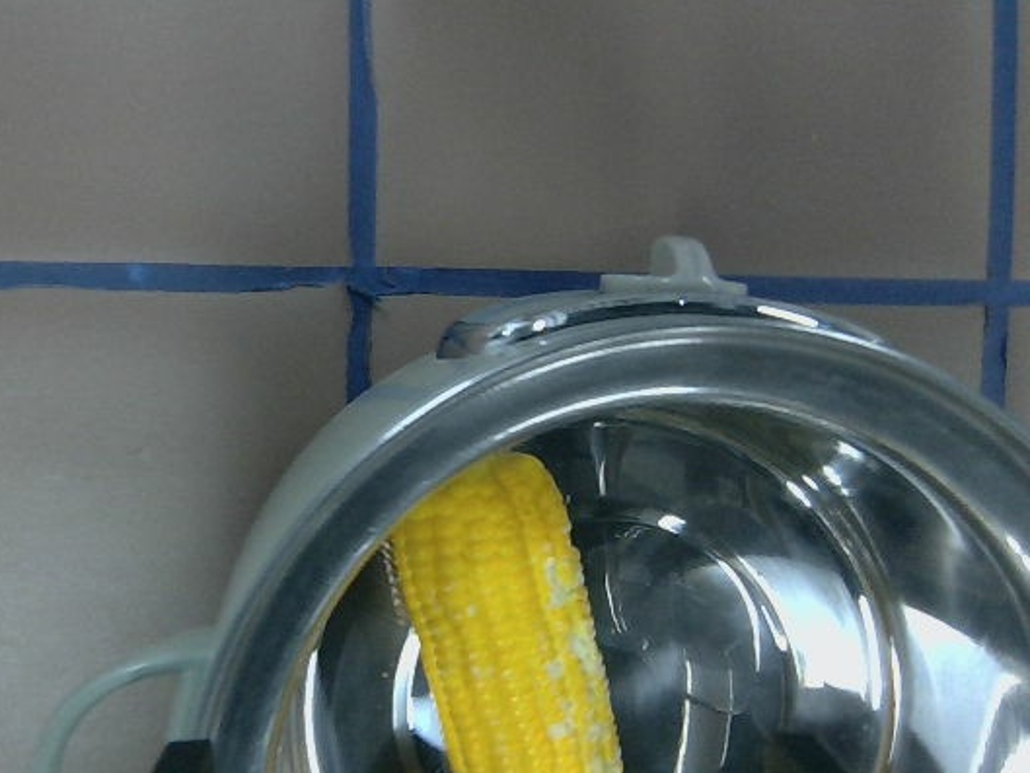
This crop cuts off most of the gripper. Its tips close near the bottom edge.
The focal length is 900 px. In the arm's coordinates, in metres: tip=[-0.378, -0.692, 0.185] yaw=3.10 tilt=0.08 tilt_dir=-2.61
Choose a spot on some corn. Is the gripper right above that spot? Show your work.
Corn: at (491, 581)
Spot straight below the gripper: (433, 618)
Error right in the picture ≈ 0.017 m
Error up in the picture ≈ 0.011 m
Picture right, in the arm's axes = (cos(yaw), sin(yaw)) = (cos(3.10), sin(3.10)) = (-0.999, 0.042)
Picture up, in the arm's axes = (-sin(yaw), cos(yaw)) = (-0.042, -0.999)
Move = error right × picture right + error up × picture up = 0.017 × (-0.999, 0.042) + 0.011 × (-0.042, -0.999) = (-0.017, -0.010) m
Target = tip + move = (-0.378, -0.692) + (-0.017, -0.010) = (-0.395, -0.702) m
Length of the move = √((-0.017)² + (-0.010)²) = 0.01972 m
Lined up (within 0.02 m)? 0.01972 < 0.02, so yes
